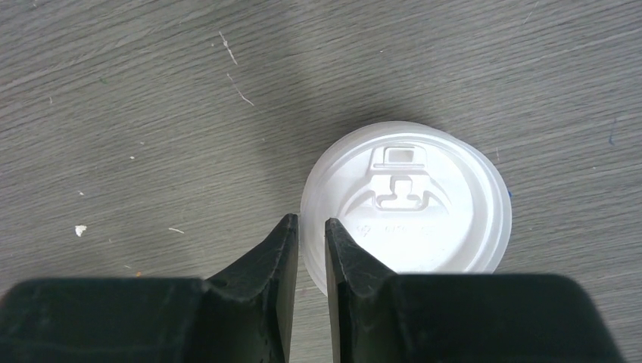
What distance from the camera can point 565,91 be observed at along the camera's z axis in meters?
0.158

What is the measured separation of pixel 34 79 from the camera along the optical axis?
0.572 feet

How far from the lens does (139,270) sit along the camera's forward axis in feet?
0.715

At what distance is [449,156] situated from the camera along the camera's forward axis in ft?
0.491

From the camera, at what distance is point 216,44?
0.530 feet

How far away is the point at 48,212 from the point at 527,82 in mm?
285

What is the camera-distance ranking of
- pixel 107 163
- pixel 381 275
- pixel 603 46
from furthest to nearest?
pixel 107 163 > pixel 603 46 > pixel 381 275

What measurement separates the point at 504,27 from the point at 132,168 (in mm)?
208

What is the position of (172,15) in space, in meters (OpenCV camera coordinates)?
(-0.071, -0.083, 0.158)

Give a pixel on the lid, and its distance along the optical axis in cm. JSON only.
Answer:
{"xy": [405, 200], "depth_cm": 15.6}

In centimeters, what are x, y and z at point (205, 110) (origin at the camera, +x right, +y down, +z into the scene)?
(-6.0, -4.0, 17.4)

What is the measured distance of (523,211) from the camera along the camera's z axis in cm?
18.3

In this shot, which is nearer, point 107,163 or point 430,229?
point 430,229

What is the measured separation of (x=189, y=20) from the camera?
158mm

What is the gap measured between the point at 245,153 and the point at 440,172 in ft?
0.335

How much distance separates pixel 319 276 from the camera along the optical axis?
163 mm

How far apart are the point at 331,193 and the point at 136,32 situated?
126 millimetres
